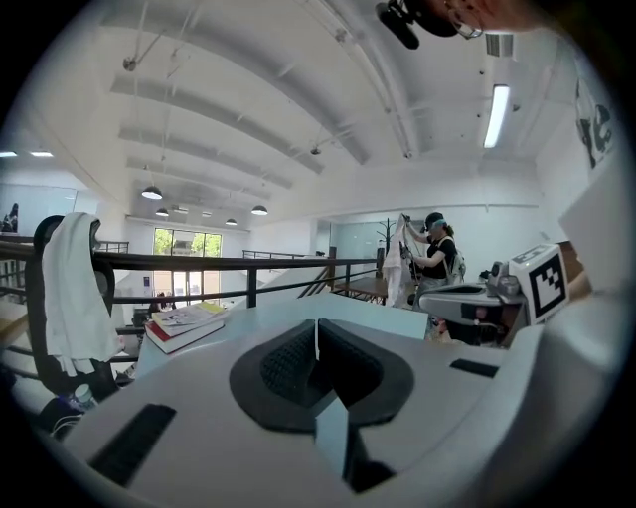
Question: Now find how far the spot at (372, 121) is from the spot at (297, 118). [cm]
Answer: The distance is about 150.2 cm.

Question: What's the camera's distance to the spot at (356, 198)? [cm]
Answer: Close to 408.0 cm.

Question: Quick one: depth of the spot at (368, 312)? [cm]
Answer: The depth is 82.7 cm.

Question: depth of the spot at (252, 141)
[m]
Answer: Approximately 3.084 m.

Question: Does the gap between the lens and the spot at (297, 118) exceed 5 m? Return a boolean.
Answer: false

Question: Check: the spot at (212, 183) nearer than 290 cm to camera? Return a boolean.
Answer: false

